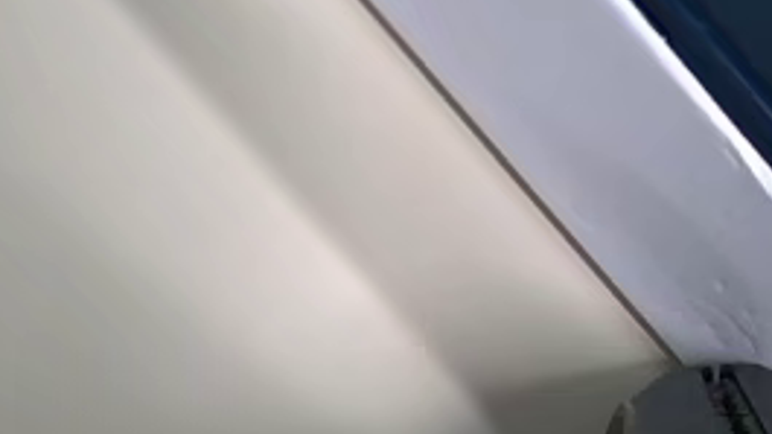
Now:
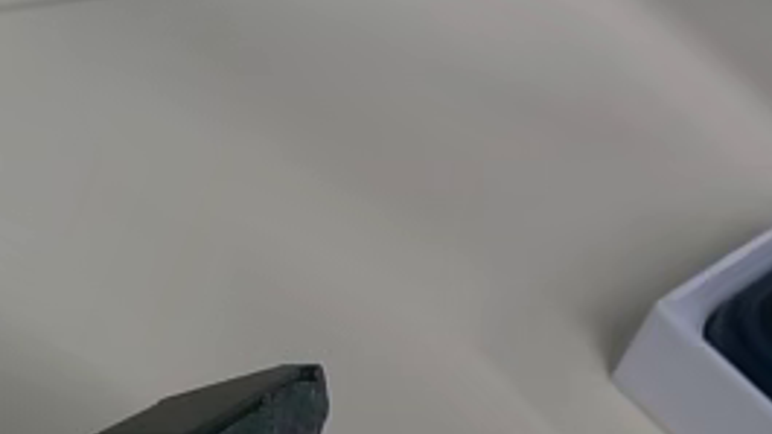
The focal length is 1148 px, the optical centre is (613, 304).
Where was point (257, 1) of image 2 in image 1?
out of view
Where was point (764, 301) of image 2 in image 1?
out of view
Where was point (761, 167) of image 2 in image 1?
out of view
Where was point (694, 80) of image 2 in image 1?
out of view
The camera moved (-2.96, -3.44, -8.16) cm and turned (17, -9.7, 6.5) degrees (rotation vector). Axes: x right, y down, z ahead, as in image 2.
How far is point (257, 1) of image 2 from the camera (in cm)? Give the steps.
Match in image 1: out of view, so can't triangulate
Depth ~ 24.9 cm
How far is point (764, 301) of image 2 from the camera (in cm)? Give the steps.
Match in image 1: out of view, so can't triangulate
Depth ~ 21.0 cm
